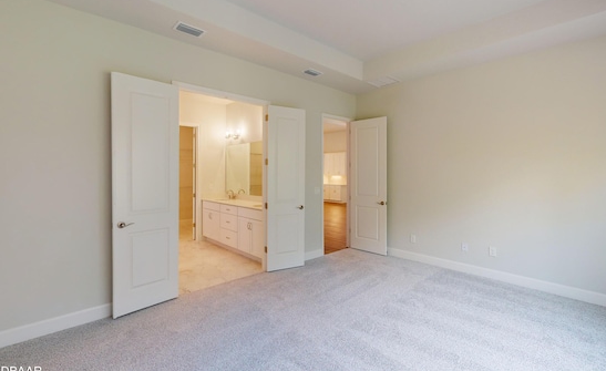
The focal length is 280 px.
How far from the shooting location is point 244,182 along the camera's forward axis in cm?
583

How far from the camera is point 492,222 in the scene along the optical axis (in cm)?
379

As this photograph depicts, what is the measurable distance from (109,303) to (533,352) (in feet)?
12.6

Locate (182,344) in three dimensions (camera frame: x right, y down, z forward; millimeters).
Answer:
(-994, 1318, 2466)

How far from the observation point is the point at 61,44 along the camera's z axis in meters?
2.63

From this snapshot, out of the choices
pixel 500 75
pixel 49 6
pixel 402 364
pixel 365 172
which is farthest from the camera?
pixel 365 172

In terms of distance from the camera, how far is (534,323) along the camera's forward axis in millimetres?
2685

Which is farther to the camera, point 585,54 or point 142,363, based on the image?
point 585,54

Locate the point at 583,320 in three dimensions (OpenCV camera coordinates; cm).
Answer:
(276, 132, 273)

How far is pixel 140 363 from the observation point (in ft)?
7.32

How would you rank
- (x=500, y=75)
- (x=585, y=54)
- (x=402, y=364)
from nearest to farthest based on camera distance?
(x=402, y=364), (x=585, y=54), (x=500, y=75)

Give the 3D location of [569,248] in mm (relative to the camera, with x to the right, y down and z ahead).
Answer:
(3106, 729, 3203)

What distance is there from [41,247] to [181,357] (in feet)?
5.24

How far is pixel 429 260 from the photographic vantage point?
4.46 meters

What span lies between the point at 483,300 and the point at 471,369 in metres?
1.35

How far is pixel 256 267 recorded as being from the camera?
443cm

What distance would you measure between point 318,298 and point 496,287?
2268mm

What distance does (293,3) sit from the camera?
2971 mm

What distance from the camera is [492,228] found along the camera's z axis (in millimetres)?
3794

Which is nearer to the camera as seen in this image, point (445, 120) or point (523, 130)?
point (523, 130)

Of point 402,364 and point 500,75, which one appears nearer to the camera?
point 402,364

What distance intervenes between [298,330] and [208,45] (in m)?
3.29

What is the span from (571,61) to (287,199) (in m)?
3.91
